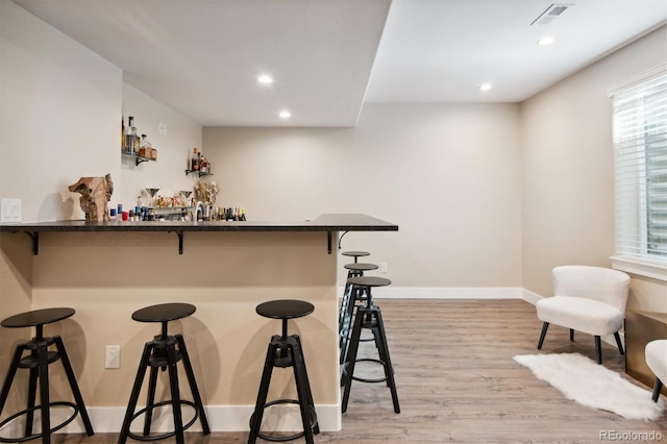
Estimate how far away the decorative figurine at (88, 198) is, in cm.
203.3
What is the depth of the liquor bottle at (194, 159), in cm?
423.0
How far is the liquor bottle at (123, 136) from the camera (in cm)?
276.0
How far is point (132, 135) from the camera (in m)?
2.807
